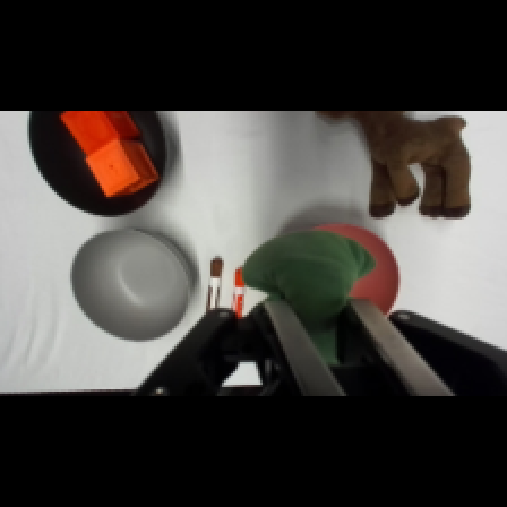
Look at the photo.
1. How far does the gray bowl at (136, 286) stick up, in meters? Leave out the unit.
0.056
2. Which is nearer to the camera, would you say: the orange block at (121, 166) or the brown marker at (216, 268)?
orange block
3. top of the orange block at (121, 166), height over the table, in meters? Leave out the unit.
0.063
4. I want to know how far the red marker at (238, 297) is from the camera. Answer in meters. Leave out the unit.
0.439
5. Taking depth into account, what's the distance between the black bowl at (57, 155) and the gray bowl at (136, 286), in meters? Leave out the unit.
0.217
